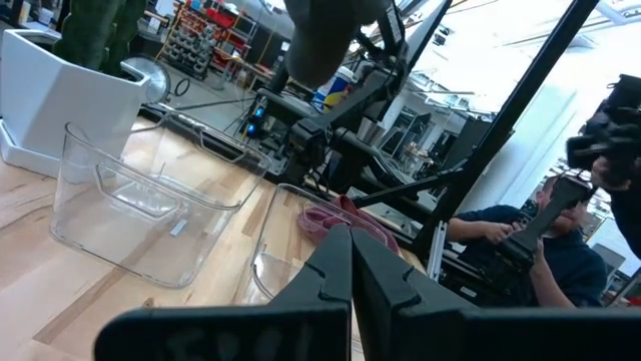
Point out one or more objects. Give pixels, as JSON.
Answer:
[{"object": "seated person", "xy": [546, 236]}]

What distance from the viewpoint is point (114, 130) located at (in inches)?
16.04

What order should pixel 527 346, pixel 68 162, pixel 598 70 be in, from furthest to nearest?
pixel 598 70, pixel 68 162, pixel 527 346

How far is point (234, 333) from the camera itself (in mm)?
36

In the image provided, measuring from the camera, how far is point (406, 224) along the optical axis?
0.85 meters

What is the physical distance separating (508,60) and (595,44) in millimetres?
844

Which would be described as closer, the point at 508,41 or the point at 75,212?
the point at 75,212

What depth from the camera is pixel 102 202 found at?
29.3cm

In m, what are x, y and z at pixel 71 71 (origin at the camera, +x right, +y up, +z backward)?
(-0.271, 0.120, -0.345)

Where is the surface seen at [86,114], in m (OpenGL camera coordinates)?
(-0.278, 0.080, -0.377)

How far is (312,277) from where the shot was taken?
7.0cm

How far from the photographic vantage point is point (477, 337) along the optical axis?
36 millimetres

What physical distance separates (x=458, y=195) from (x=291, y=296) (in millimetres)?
744

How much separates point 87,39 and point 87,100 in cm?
6.7

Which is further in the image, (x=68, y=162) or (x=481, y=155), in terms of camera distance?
(x=481, y=155)

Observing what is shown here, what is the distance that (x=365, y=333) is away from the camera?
0.08m

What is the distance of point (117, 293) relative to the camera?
24.3 centimetres

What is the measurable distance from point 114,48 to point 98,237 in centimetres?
23.2
